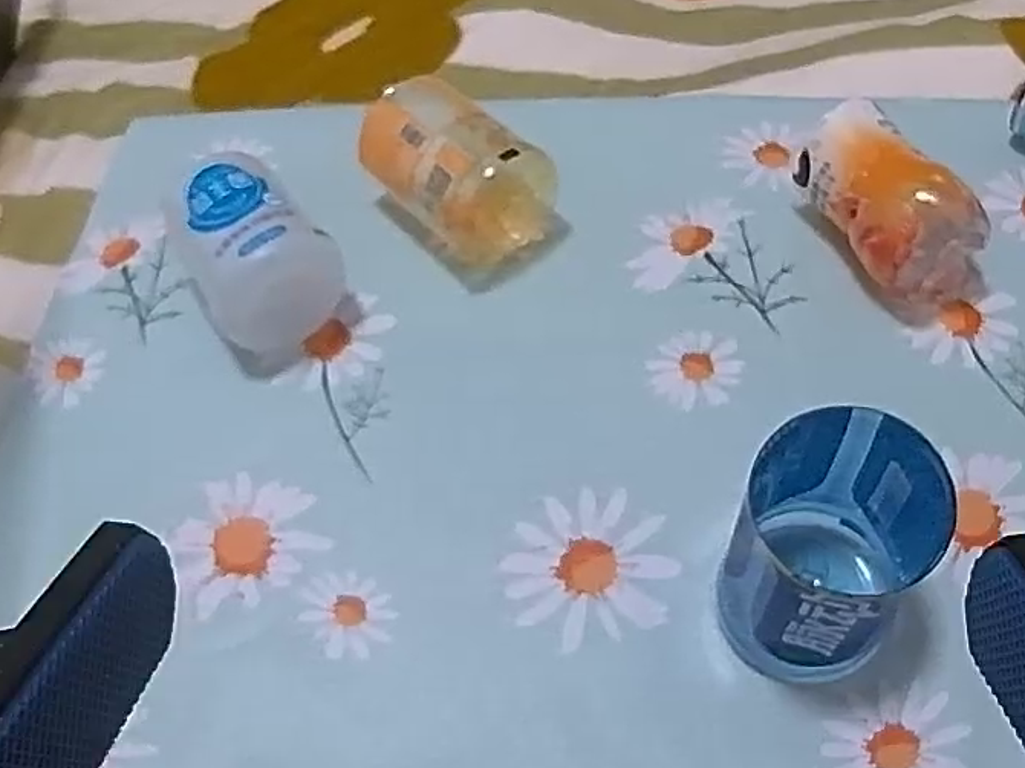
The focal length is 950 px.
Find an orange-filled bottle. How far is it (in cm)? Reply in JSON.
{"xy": [475, 187], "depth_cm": 39.7}
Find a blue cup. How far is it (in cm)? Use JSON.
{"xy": [849, 505], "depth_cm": 32.3}
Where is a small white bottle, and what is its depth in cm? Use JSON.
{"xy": [262, 271], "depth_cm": 36.6}
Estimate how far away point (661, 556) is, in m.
0.340
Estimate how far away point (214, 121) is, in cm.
50.7
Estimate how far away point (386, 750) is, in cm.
28.8
